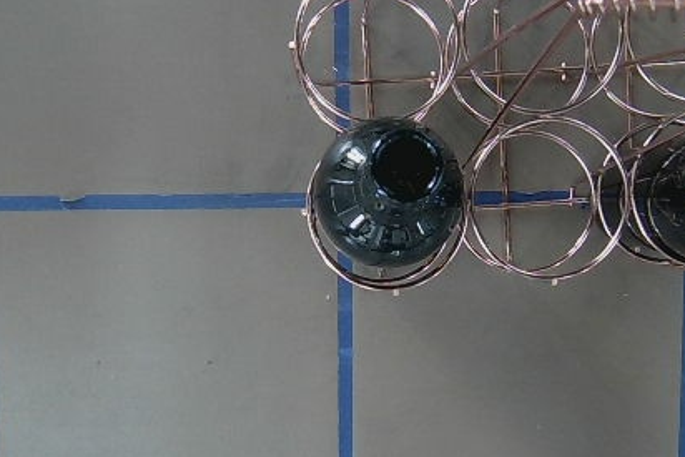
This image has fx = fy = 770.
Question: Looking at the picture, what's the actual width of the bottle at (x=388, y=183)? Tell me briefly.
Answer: I'd say 71 mm.

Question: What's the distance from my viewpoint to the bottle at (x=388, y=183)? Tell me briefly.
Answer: 266 mm from the camera.

